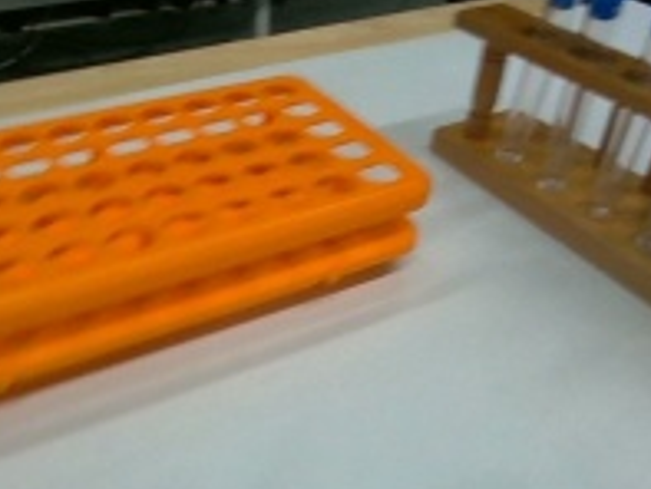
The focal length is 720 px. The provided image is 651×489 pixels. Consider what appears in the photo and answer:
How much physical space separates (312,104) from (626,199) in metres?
0.17

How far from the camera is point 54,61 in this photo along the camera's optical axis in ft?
6.44

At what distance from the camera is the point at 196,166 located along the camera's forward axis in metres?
0.32

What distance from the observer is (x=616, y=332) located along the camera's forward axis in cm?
31.9

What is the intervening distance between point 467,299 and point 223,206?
11.7cm

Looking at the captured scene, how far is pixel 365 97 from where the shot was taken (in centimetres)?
48.4

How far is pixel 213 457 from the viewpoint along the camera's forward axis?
0.25 meters

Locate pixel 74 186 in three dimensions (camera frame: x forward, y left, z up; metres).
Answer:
(0.286, 0.104, 0.024)

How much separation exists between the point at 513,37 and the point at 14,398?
277 millimetres

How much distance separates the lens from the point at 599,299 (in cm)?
33.5

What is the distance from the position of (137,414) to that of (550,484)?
144mm

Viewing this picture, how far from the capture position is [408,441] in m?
0.26

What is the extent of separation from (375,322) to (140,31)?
2103 millimetres

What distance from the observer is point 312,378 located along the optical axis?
281 mm

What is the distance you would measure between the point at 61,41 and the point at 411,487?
6.974 feet

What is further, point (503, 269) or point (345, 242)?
point (503, 269)

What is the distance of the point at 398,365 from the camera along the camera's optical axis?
29.1cm

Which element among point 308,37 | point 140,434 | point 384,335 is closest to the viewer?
point 140,434

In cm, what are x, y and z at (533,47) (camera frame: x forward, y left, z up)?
(34.6, -9.8, 9.4)

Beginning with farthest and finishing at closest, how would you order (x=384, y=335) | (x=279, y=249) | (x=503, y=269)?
(x=503, y=269) → (x=384, y=335) → (x=279, y=249)

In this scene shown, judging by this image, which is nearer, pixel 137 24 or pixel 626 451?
pixel 626 451

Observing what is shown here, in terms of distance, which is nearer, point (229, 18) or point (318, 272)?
point (318, 272)

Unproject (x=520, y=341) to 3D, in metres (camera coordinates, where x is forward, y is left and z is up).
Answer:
(0.308, -0.079, -0.040)
